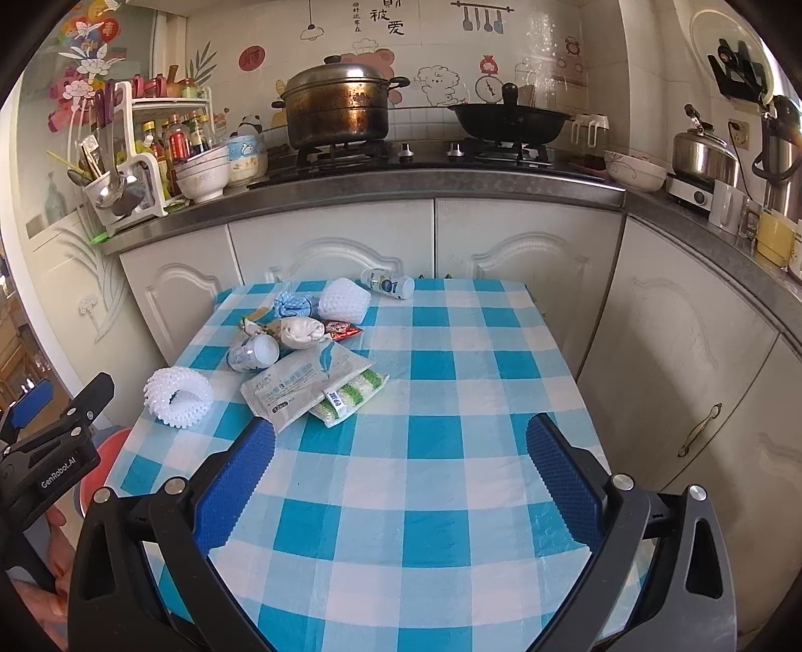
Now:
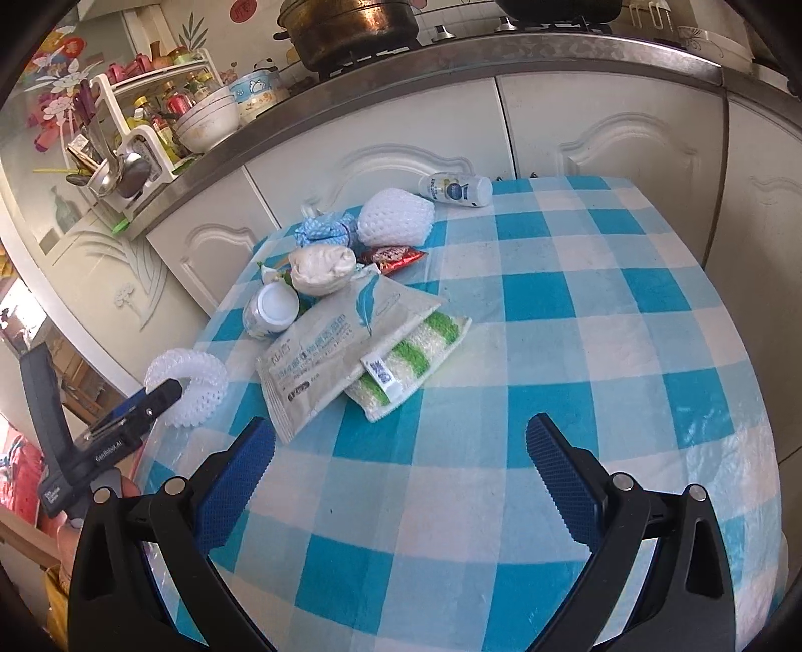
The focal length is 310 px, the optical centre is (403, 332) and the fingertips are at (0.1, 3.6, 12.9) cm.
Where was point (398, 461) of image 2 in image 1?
[341, 453]
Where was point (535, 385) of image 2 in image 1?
[425, 416]
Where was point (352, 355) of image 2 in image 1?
[317, 388]
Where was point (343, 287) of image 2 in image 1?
[312, 346]
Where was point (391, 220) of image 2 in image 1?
[342, 304]
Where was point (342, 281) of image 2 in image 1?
[314, 342]
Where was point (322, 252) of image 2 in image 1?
[305, 322]
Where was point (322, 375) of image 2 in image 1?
[296, 398]
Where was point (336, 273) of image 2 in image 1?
[312, 337]
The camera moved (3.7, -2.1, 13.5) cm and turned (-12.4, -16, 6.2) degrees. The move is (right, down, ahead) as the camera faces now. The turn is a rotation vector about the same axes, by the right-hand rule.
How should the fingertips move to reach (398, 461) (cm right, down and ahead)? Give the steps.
In image 1: (341, 453)
Lens distortion: too large to triangulate
Estimated depth ≈ 17.9 cm
Right of the camera ≈ -0.3 cm
Down from the camera ≈ 8.0 cm
Offset = (right, down, depth) − fingertips = (-0.3, 8.0, 17.9) − (0.1, 3.6, 12.9) = (-0.4, 4.4, 5.0) cm
Between the fingers? no
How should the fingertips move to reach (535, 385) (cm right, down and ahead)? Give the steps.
In image 1: (425, 416)
Lens distortion: small
With the camera's turn undone = (425, 416) rotated by (12.4, 16, -6.2) degrees = (520, 342)
Shift in y = 342 − 385 = -43 px
Pixels from centre = 342 − 332 = 10 px
Depth = (focal length × move down − pixels from centre × move ahead) / shift = (310 × (-2.1) − 10 × 13.5) / (-43) = (-651 − 135) / (-43) = -786 / (-43) = 18.3 cm
Right of the camera ≈ 8.4 cm
Down from the camera ≈ 3.4 cm
Offset = (right, down, depth) − fingertips = (8.4, 3.4, 18.3) − (0.1, 3.6, 12.9) = (8.3, -0.2, 5.4) cm
Between the fingers? no
